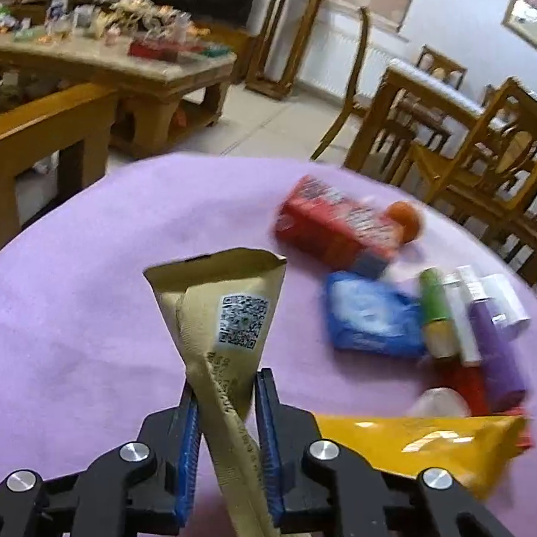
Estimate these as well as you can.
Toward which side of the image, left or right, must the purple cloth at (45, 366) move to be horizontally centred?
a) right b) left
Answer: a
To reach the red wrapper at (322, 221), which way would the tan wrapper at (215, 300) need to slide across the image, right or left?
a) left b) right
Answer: b
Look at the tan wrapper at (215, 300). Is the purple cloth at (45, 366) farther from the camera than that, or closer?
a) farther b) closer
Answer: a
